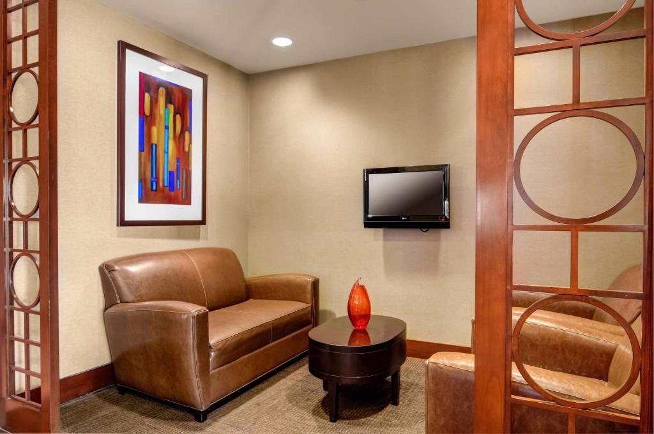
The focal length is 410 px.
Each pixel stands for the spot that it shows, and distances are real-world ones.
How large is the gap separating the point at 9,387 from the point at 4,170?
46.7 inches

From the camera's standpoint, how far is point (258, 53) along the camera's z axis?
381 centimetres

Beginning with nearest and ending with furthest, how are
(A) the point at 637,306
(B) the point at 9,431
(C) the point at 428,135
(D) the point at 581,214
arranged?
(A) the point at 637,306
(B) the point at 9,431
(D) the point at 581,214
(C) the point at 428,135

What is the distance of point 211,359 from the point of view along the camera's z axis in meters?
2.48

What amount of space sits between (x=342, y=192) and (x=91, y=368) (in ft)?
7.98

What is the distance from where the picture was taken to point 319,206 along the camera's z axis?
404cm

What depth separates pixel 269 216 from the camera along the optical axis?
14.1 feet

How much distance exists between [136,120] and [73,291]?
51.1 inches

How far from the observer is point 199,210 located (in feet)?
12.1

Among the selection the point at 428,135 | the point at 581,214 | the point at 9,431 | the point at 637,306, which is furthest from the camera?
the point at 428,135

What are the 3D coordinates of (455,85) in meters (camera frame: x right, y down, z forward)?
(1.08, -1.11, 3.46)

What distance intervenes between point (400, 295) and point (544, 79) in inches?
81.5

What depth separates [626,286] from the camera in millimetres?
2322

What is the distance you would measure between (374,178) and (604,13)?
205cm

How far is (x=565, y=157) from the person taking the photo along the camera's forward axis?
3057 millimetres

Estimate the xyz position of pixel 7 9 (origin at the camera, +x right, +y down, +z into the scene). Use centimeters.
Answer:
(-174, -113, 225)

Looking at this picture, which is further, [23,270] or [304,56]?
[304,56]

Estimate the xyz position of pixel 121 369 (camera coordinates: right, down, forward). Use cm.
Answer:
(-136, 101, 273)

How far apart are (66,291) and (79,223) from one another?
45cm

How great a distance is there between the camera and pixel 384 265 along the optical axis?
3734 mm

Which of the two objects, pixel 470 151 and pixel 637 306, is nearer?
pixel 637 306

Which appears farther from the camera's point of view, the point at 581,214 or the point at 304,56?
the point at 304,56

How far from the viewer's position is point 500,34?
1.29 meters
